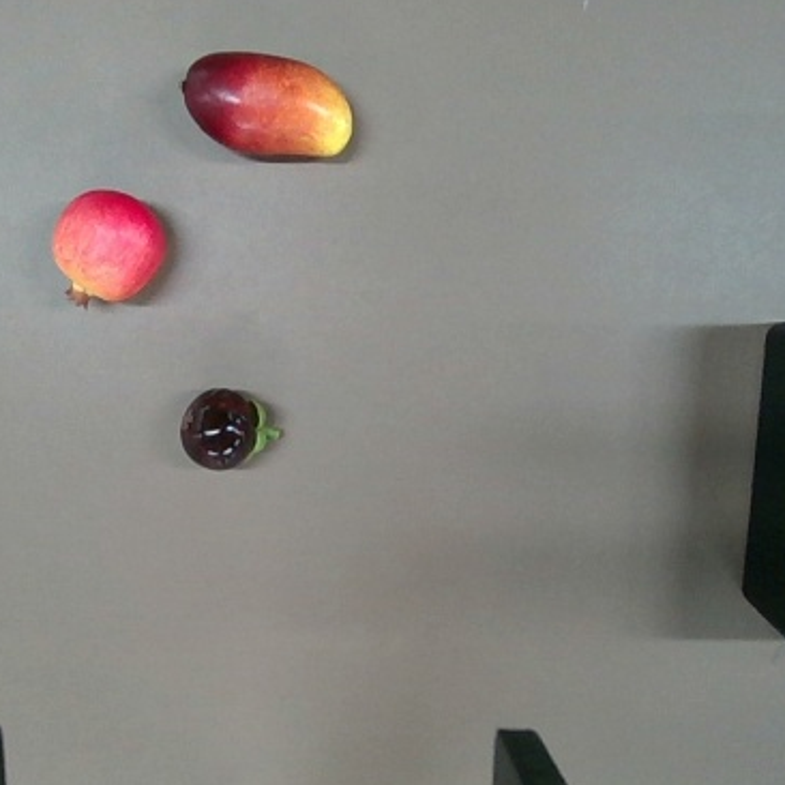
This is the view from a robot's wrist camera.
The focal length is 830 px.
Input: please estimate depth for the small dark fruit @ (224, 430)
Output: approx. 61.5 cm
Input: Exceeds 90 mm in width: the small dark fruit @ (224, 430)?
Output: no
